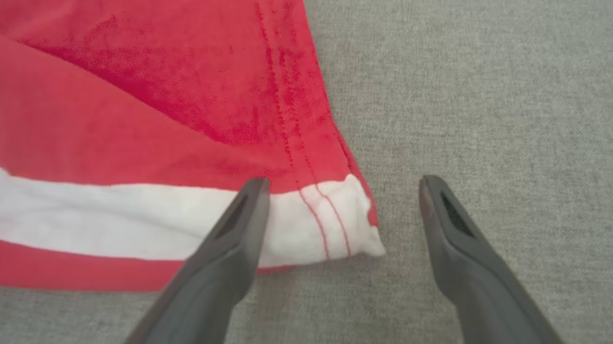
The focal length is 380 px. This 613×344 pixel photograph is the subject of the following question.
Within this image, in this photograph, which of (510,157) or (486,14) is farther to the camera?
(486,14)

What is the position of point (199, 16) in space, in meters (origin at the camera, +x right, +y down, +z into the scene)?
(-0.039, -0.058, 0.144)

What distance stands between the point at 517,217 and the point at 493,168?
20 mm

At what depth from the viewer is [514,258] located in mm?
111

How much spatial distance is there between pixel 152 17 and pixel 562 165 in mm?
159

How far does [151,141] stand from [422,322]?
0.338ft

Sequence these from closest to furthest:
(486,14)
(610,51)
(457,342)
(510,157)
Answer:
1. (457,342)
2. (510,157)
3. (610,51)
4. (486,14)

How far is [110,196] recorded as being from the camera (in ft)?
0.42

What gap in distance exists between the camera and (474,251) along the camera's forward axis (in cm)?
7.7

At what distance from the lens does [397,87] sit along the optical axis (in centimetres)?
15.7

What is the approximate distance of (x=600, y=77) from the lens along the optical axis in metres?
0.14

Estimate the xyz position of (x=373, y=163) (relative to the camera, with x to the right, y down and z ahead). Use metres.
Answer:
(0.026, -0.003, 0.139)

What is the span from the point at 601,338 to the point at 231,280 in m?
0.10

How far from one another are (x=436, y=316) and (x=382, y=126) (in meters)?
0.07

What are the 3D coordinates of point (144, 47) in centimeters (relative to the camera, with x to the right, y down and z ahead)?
(-5.8, -4.5, 14.3)

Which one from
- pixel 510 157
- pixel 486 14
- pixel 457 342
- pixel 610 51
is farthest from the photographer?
pixel 486 14

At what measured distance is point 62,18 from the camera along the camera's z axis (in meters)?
0.14

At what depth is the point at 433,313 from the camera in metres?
0.11

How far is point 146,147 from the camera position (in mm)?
127

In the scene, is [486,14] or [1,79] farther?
[486,14]

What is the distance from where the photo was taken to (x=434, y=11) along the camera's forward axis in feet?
0.60

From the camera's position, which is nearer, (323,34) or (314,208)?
(314,208)

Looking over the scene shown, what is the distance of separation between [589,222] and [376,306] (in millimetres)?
77
